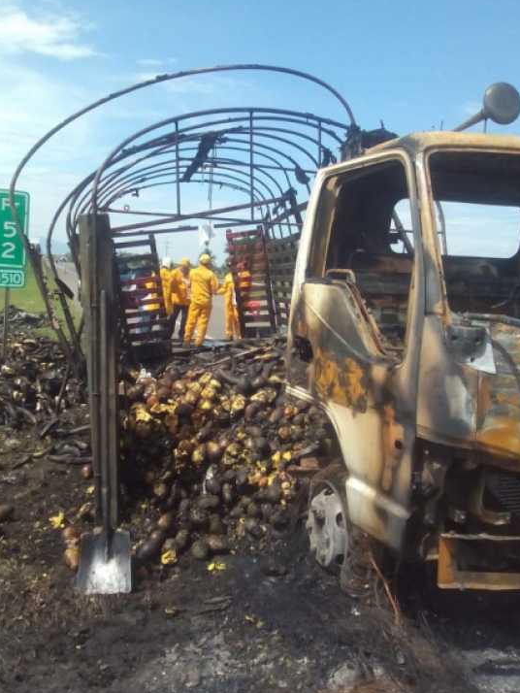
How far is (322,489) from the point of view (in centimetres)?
464

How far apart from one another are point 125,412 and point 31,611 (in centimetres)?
242

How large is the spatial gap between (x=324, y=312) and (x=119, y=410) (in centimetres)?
258

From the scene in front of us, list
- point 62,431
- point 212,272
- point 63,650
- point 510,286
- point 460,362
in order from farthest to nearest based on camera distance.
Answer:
point 212,272, point 62,431, point 510,286, point 63,650, point 460,362

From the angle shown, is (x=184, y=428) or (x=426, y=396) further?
(x=184, y=428)

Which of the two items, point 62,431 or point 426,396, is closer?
point 426,396

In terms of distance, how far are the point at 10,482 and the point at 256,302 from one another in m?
4.80

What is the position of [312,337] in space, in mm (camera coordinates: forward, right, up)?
(4513, 339, 59)

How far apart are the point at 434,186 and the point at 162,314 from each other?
16.6 feet

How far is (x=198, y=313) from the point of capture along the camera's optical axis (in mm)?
14071

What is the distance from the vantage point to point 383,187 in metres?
4.84

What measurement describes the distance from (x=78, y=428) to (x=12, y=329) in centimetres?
972

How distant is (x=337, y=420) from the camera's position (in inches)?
163

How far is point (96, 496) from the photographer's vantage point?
5.03 m

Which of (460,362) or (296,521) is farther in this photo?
(296,521)

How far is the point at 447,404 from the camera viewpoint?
3199 mm

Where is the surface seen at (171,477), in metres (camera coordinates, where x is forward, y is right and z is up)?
(5.80, -0.73, -1.07)

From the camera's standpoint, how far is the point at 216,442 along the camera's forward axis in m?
5.97

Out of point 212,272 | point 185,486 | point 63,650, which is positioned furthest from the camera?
point 212,272

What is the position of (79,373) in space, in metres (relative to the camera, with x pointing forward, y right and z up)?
(8.84, -2.26, -0.33)

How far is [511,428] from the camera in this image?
3135mm

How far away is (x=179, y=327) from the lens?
1706 centimetres

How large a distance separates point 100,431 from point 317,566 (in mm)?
1809
